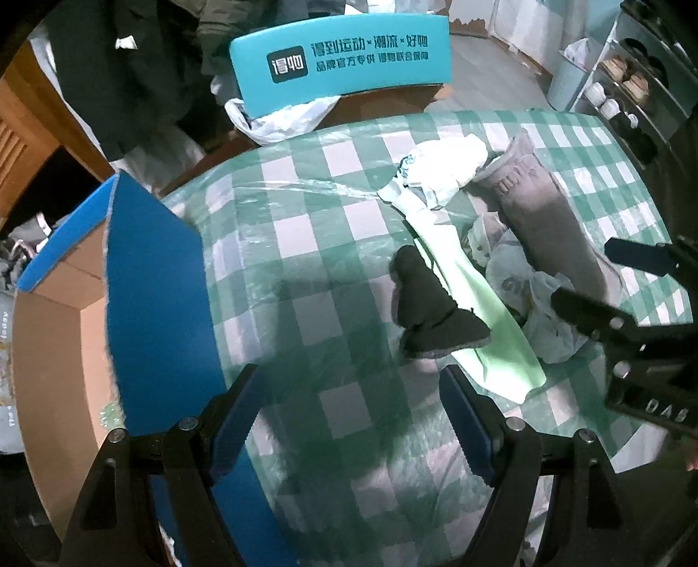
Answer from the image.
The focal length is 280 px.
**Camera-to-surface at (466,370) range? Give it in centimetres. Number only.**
18.8

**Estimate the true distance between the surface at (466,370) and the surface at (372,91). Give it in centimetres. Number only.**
41.9

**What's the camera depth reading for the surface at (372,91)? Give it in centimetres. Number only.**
36.6

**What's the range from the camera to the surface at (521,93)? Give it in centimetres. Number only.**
82.2

